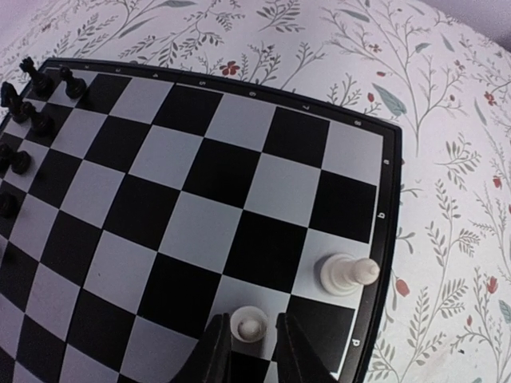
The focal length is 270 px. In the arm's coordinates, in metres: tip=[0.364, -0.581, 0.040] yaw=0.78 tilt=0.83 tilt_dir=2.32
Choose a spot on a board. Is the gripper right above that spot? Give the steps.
Board: pixel (185, 197)
Spot straight below the gripper: (254, 325)
Offset right in the picture ≈ -0.032 m
Offset up in the picture ≈ 0.057 m
Picture right, in the arm's axes = (cos(yaw), sin(yaw)) = (cos(0.78), sin(0.78)) = (0.711, 0.703)
Picture up, in the arm's axes = (-sin(yaw), cos(yaw)) = (-0.703, 0.711)
Move = offset right * picture right + offset up * picture up = -0.032 * (0.711, 0.703) + 0.057 * (-0.703, 0.711) = (-0.063, 0.018) m
New position = tip + move = (0.364, -0.581) + (-0.063, 0.018) = (0.301, -0.563) m
Distance to move = sqrt((-0.063)^2 + 0.018^2) = 0.066 m
Lined up (within 0.02 m)? 0.066 >= 0.02, so no
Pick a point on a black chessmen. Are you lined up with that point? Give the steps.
Black chessmen: pixel (75, 85)
Spot straight below the gripper: (254, 325)
Offset right in the picture ≈ -0.118 m
Offset up in the picture ≈ 0.132 m
Picture right, in the arm's axes = (cos(yaw), sin(yaw)) = (cos(0.78), sin(0.78)) = (0.711, 0.703)
Picture up, in the arm's axes = (-sin(yaw), cos(yaw)) = (-0.703, 0.711)
Move = offset right * picture right + offset up * picture up = -0.118 * (0.711, 0.703) + 0.132 * (-0.703, 0.711) = (-0.177, 0.011) m
New position = tip + move = (0.364, -0.581) + (-0.177, 0.011) = (0.187, -0.570) m
Distance to move = sqrt((-0.177)^2 + 0.011^2) = 0.177 m
Lined up (within 0.02 m)? 0.177 >= 0.02, so no
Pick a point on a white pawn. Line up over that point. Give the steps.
White pawn: pixel (345, 273)
Spot straight below the gripper: (254, 325)
Offset right in the picture ≈ 0.037 m
Offset up in the picture ≈ 0.020 m
Picture right, in the arm's axes = (cos(yaw), sin(yaw)) = (cos(0.78), sin(0.78)) = (0.711, 0.703)
Picture up, in the arm's axes = (-sin(yaw), cos(yaw)) = (-0.703, 0.711)
Move = offset right * picture right + offset up * picture up = 0.037 * (0.711, 0.703) + 0.020 * (-0.703, 0.711) = (0.012, 0.040) m
New position = tip + move = (0.364, -0.581) + (0.012, 0.040) = (0.376, -0.541) m
Distance to move = sqrt(0.012^2 + 0.040^2) = 0.042 m
Lined up before the move (within 0.02 m)? 0.042 >= 0.02, so no
